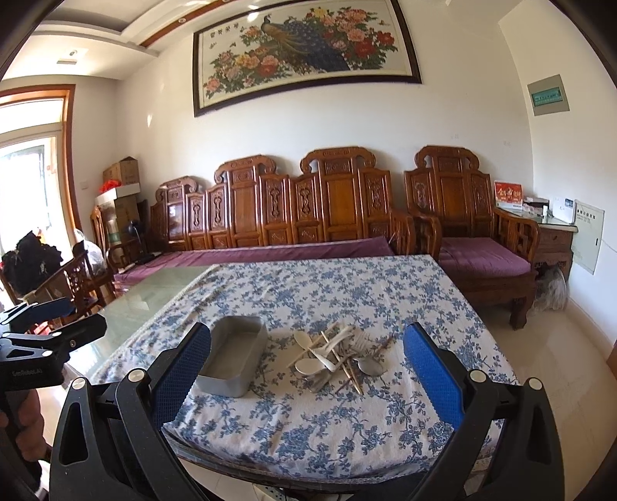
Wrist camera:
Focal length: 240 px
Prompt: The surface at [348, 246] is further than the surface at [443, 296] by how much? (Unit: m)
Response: about 0.85 m

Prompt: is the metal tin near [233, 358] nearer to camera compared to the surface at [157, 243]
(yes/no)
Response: yes

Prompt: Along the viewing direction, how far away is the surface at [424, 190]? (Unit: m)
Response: about 1.44 m

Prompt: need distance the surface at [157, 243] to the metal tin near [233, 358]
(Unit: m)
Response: about 1.94 m

